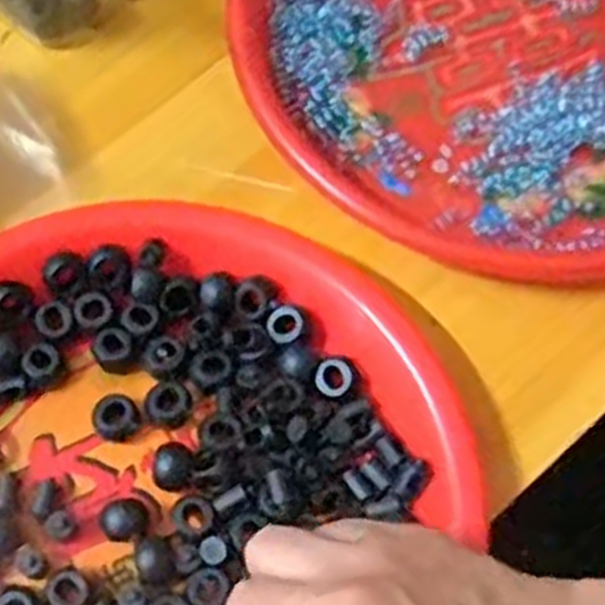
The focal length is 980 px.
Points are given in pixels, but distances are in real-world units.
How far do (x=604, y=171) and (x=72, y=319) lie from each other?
0.744ft

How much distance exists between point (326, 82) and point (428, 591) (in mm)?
238

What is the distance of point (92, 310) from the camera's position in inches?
14.61

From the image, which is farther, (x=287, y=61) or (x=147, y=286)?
(x=287, y=61)

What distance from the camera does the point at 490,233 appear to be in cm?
40.9

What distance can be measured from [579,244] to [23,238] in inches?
8.71

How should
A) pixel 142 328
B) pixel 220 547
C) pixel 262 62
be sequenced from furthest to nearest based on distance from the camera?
pixel 262 62, pixel 142 328, pixel 220 547

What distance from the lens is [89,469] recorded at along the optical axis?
35.3 centimetres

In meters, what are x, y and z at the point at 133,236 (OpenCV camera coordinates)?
(-0.066, -0.026, 0.380)

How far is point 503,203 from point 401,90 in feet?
0.224

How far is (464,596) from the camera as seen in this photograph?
0.271 meters

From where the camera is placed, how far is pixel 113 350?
0.365 m

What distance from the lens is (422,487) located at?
0.347m

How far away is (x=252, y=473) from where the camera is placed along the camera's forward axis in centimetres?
34.4

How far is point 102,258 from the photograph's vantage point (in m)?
0.370

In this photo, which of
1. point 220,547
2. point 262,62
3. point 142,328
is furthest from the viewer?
point 262,62

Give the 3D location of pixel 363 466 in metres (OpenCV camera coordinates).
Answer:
(0.022, 0.060, 0.357)

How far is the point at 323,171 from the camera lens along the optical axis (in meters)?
0.392

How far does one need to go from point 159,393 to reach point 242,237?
6.9cm

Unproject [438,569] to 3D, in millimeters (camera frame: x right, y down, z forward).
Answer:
(38, 76, 279)

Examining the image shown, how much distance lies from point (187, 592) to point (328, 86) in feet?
0.731

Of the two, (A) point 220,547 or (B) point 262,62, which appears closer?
(A) point 220,547

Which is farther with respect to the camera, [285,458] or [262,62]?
[262,62]
